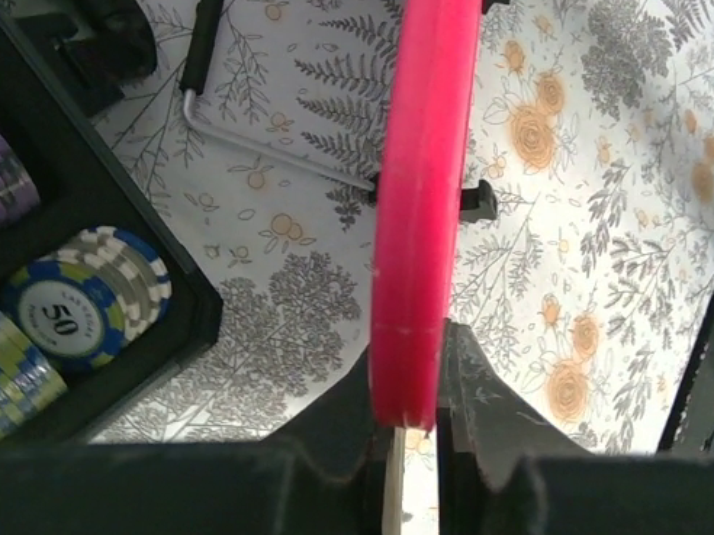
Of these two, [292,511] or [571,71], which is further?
[571,71]

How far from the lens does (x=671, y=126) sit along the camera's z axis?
50.3 cm

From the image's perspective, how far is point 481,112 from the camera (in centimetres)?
38.7

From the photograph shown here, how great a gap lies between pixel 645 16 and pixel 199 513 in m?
0.576

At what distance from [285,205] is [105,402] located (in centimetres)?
13.1

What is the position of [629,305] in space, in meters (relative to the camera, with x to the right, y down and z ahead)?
(0.204, 0.028, 0.446)

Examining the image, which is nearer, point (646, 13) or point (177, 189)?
point (177, 189)

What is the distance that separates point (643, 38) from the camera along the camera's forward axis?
0.496m

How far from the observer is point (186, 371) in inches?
11.03

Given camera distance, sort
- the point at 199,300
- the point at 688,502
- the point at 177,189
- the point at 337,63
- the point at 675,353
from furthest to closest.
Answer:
the point at 675,353, the point at 337,63, the point at 177,189, the point at 199,300, the point at 688,502

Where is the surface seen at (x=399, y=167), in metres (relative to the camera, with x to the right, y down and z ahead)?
(0.005, -0.012, 0.072)

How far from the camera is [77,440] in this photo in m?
0.210

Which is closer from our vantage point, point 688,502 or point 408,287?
point 688,502

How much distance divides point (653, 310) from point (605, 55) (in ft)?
0.668

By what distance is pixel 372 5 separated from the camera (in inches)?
13.85

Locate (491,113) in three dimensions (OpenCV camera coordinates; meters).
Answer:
(0.087, -0.099, 0.392)

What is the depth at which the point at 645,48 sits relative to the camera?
494 millimetres

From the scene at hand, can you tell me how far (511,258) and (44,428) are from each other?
27.1cm

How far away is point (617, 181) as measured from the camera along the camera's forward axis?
0.455 metres

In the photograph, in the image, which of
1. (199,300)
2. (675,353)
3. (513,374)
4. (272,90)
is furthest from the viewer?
(675,353)

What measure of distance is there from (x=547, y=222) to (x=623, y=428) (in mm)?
160

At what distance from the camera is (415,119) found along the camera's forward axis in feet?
0.234

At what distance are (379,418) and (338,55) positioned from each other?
0.288m
